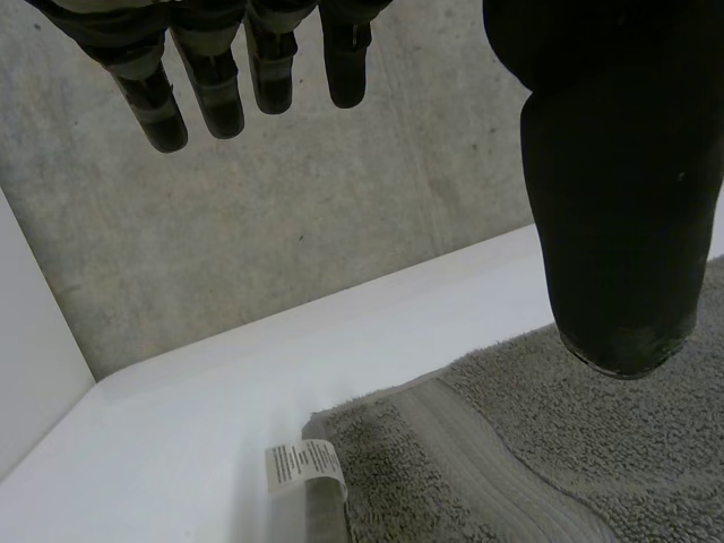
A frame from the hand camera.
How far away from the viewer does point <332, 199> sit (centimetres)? 68.4 centimetres
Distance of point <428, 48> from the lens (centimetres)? 67.0 centimetres
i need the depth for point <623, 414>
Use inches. 9.9 inches
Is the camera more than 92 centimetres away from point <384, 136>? no
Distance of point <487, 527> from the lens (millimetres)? 208 millimetres
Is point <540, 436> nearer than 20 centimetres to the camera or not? no
